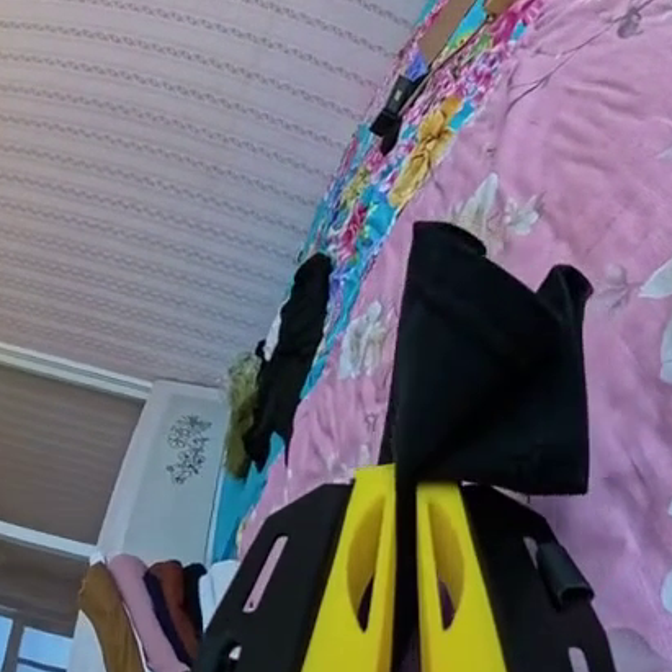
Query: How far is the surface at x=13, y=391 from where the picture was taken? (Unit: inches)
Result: 79.8 inches.
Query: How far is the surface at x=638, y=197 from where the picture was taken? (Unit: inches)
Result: 9.0 inches.
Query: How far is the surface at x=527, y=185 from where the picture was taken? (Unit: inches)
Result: 13.5 inches.
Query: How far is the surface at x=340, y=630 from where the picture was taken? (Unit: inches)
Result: 2.6 inches.
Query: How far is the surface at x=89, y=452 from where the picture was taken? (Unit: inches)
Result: 83.5 inches.
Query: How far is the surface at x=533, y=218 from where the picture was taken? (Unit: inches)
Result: 12.7 inches.
